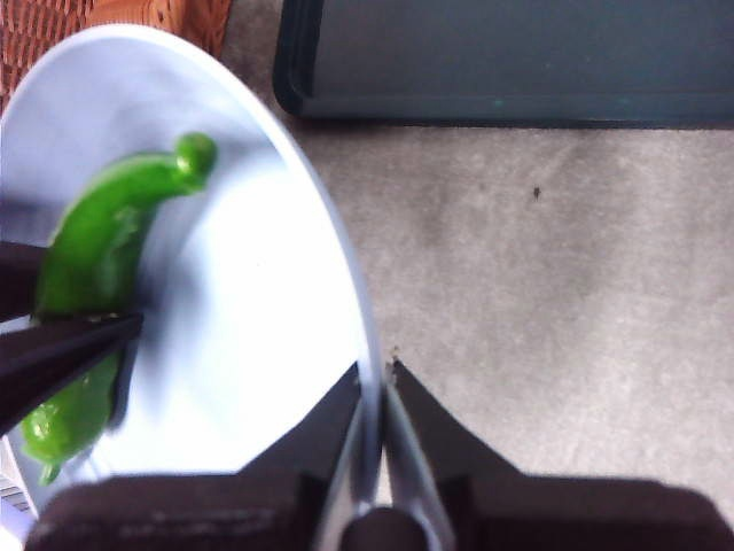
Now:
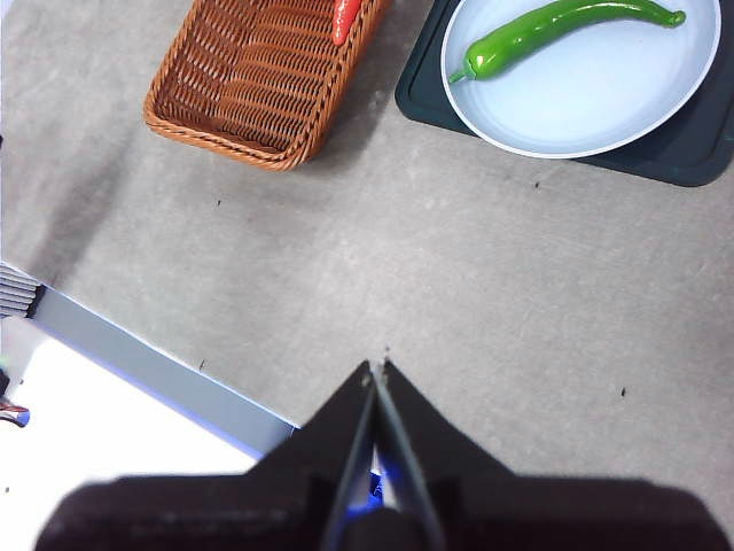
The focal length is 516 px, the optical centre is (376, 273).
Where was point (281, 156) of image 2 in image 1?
hidden
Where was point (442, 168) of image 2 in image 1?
[372, 197]
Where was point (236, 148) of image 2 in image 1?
hidden
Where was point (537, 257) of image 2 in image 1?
[568, 335]
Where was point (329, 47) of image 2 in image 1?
hidden
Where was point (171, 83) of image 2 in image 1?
out of view
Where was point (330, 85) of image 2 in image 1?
hidden
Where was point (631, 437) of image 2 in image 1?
out of view
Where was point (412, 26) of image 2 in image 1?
out of view
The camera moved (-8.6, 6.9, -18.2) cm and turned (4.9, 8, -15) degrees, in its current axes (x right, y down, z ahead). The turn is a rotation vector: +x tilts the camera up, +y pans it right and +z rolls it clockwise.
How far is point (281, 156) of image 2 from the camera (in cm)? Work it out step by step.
Match in image 1: hidden, so can't triangulate
Estimated depth ≈ 41.5 cm
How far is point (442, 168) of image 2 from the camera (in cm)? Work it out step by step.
Match in image 1: (372, 197)
Lens distortion: small
With the camera's turn undone = (372, 197) rotated by (-4.9, -8, 15) degrees = (315, 233)
Shift in x = 315 - 442 = -127 px
Pixels from centre = 315 - 376 = -61 px
Depth = (focal length × move right - pixels from centre × move ahead) / shift = (516 × (-8.6) - (-61) × (-18.2)) / (-127) = (-4437.6 - 1110.2) / (-127) = -5547.8 / (-127) = 43.7 cm
